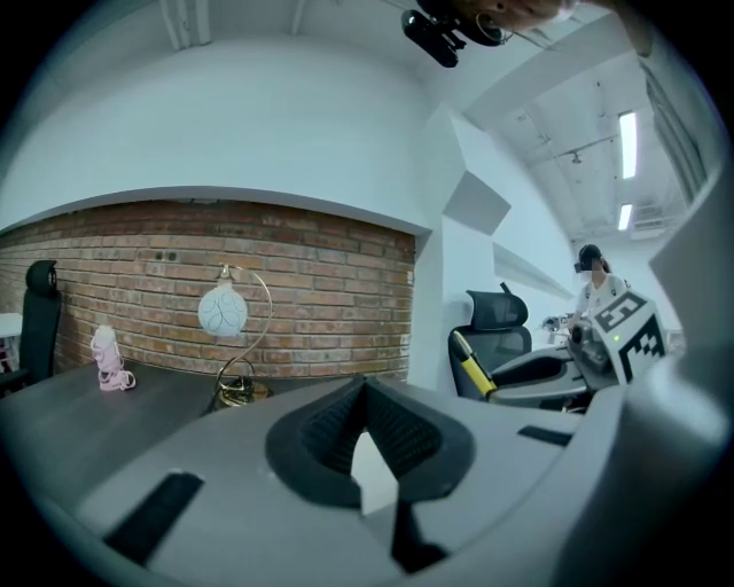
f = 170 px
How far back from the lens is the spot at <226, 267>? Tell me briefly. Its depth is about 39.4 cm.
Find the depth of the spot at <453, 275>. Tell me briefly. About 68.6 cm.
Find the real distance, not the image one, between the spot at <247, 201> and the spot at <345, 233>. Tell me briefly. My estimate is 42.9 cm.
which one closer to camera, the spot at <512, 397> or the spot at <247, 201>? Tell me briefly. Closer: the spot at <512, 397>
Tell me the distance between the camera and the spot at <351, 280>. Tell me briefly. Close to 72.3 cm.
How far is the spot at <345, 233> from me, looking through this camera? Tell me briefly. 71.6 cm from the camera.
